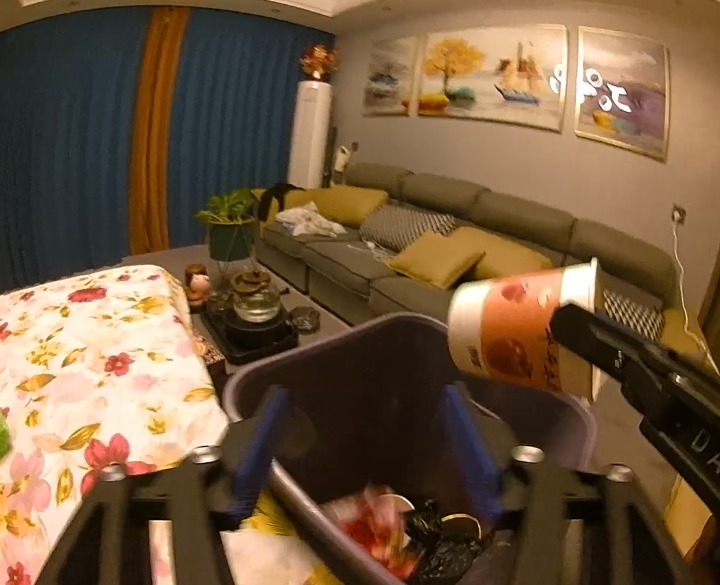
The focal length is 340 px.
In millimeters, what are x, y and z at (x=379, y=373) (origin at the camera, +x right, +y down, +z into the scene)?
(18, 78, 314)

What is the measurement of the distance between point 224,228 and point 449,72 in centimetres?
213.4

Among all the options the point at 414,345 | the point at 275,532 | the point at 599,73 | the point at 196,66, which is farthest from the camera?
the point at 196,66

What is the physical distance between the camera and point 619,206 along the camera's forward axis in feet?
4.74

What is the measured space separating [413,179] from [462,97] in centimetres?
77.2

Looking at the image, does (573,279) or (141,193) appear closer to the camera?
(573,279)

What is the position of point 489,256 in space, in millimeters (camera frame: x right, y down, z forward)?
(676, -194, 1637)

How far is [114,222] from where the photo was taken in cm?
230.4

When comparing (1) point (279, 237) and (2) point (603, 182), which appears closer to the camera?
(2) point (603, 182)

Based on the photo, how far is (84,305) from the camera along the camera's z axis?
14.57 inches

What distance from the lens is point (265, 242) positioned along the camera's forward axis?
8.028 ft

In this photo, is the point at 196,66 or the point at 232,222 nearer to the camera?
the point at 232,222

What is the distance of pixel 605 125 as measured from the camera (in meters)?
1.39

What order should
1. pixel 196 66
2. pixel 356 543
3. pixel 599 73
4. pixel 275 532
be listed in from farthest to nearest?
pixel 196 66 → pixel 599 73 → pixel 275 532 → pixel 356 543

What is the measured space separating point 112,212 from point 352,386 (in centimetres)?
304.4

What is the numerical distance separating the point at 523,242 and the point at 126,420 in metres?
1.98

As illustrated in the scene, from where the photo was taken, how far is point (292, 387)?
240mm

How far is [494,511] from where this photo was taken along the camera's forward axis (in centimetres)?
5.8

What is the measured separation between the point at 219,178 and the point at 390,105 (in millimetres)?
1712

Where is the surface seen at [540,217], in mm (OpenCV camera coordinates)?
(1028, -440, 1669)

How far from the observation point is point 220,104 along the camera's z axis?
8.397 feet

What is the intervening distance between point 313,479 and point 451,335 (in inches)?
8.02

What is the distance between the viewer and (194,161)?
2.62m
